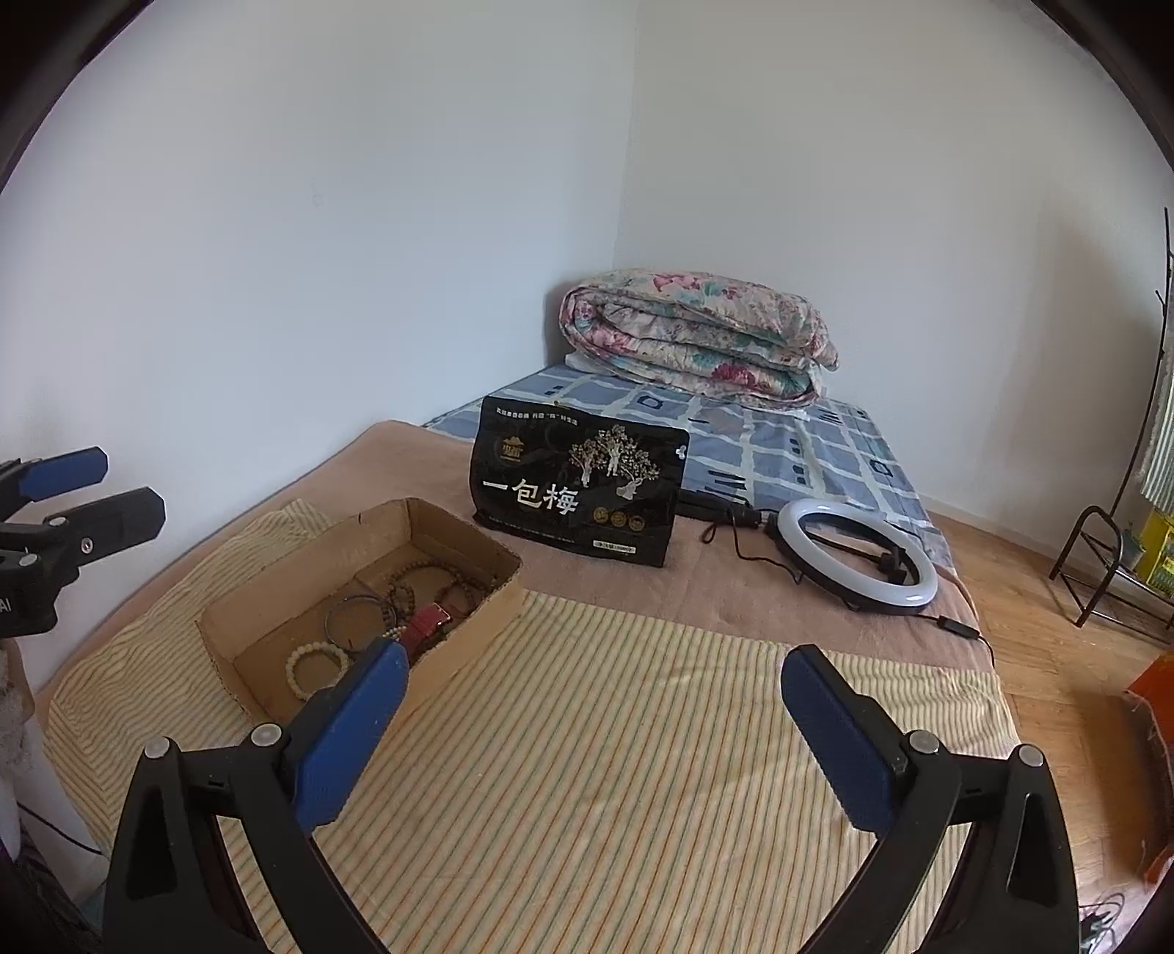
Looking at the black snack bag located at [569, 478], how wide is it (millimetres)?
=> 154
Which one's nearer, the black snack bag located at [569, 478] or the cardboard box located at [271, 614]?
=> cardboard box
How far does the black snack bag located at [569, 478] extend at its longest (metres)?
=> 0.234
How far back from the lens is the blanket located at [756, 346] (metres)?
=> 1.051
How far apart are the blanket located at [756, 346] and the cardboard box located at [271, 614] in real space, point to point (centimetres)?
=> 113.9
